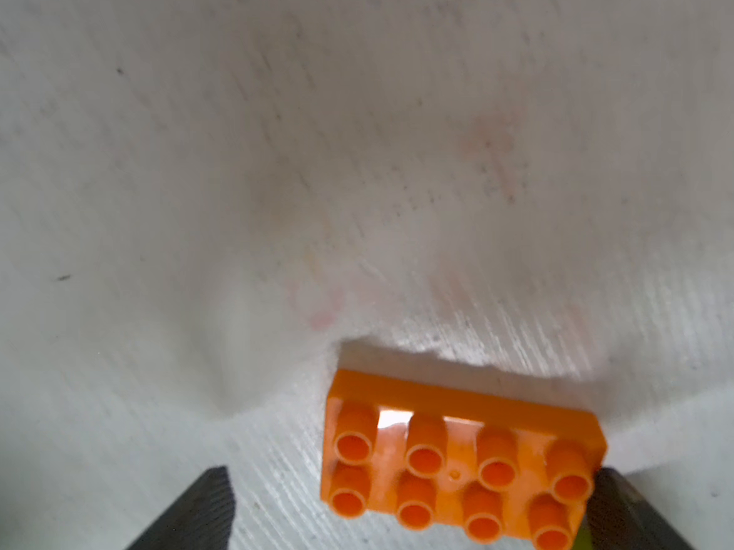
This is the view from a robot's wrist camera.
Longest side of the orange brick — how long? 0.061 metres.
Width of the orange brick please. 0.032 metres.
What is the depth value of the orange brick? 0.098 metres.
